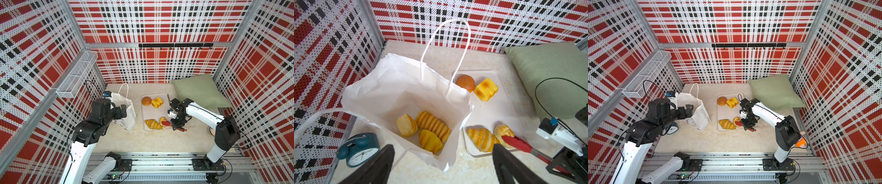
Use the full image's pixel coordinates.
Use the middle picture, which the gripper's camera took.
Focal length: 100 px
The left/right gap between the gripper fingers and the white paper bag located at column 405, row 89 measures 5 in to the left.
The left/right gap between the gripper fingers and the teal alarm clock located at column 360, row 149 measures 9 in to the left.
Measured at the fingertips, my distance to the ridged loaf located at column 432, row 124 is 12 in.
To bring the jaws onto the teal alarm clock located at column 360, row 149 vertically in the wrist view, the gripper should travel 7 in down.
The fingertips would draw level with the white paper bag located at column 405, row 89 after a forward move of 10 in.
